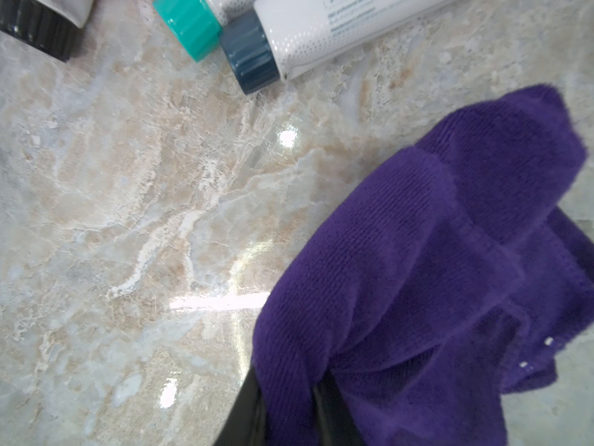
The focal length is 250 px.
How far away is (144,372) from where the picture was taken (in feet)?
0.61

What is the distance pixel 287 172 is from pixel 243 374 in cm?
13.7

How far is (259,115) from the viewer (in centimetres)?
14.0

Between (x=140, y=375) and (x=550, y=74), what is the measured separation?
1.000 ft

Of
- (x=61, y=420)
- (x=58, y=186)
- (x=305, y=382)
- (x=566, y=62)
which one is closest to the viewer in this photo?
(x=305, y=382)

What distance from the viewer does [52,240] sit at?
169mm

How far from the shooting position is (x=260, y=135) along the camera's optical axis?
0.468ft

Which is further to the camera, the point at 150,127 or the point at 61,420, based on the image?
the point at 61,420

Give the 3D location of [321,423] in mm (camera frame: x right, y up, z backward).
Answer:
(6, -50, -67)

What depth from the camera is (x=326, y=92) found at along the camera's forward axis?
135 mm

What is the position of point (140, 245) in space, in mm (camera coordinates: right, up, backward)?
(-103, -14, -164)

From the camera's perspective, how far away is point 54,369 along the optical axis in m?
0.19

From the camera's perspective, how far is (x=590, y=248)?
130 mm

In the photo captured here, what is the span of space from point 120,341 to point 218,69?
0.610ft

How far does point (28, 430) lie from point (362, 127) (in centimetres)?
34.1

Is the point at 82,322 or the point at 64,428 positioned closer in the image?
the point at 82,322

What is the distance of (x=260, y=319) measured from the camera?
0.08 metres
